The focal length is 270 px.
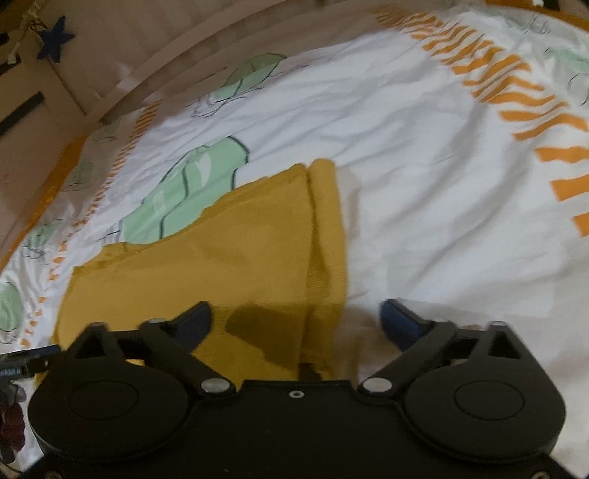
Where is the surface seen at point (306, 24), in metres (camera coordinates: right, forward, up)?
(0.028, 0.655, 0.673)

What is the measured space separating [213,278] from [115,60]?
1171 mm

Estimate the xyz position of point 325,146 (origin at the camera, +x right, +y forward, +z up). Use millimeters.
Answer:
(24, 226, 82)

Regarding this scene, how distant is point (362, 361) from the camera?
0.372 ft

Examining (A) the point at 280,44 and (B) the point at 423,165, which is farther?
(A) the point at 280,44

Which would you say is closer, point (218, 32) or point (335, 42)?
point (335, 42)

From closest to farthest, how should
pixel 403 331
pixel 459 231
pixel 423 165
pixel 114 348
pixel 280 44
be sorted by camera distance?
pixel 114 348 → pixel 403 331 → pixel 459 231 → pixel 423 165 → pixel 280 44

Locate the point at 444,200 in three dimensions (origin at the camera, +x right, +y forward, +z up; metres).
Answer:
(0.087, 0.146, 0.024)

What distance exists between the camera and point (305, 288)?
13.8cm

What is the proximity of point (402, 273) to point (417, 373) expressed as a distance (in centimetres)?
7.7

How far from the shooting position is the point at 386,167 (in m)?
0.185

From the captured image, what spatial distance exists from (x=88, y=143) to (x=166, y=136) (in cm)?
54.5

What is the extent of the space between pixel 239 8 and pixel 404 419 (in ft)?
3.294

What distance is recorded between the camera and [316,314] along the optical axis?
0.418ft

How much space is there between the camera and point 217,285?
0.563 feet

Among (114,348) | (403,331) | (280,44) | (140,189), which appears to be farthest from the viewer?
(280,44)

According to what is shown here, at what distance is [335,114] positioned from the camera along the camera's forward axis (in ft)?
0.844

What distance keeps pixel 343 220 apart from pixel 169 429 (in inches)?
5.96

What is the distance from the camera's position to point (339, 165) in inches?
8.09

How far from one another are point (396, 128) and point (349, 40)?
1.424 ft

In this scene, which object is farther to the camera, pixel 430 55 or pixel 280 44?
pixel 280 44

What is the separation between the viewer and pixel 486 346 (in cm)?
6.5

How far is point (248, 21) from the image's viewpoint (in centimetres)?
69.2
